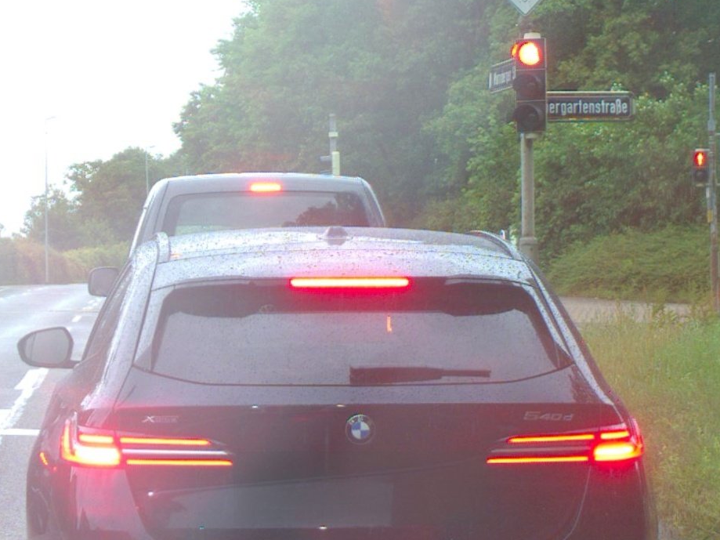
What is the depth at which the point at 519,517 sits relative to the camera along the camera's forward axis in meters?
7.45

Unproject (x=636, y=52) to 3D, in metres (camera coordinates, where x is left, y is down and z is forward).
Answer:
(-6.22, -4.86, 60.78)

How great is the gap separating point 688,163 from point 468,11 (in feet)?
55.1

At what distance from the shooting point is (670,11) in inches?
2415

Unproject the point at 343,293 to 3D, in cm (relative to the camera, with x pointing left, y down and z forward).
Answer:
(5, 7, 750)

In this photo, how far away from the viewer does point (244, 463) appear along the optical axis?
7255 mm

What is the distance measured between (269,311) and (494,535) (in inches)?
34.2

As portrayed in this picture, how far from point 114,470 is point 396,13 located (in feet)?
206

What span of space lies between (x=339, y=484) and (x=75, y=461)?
73 cm

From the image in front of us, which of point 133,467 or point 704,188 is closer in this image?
point 133,467

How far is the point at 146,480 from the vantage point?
7283 mm

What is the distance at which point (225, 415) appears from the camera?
7321 millimetres

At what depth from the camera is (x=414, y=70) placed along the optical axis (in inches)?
2686

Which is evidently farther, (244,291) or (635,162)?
(635,162)

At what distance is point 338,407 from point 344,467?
180mm

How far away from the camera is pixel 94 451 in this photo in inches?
292

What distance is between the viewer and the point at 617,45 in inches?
2394

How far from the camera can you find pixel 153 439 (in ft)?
24.0

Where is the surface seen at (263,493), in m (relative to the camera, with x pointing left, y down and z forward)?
(0.26, 0.61, 7.33)

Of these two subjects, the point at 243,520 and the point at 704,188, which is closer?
the point at 243,520

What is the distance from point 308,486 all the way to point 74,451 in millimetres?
654
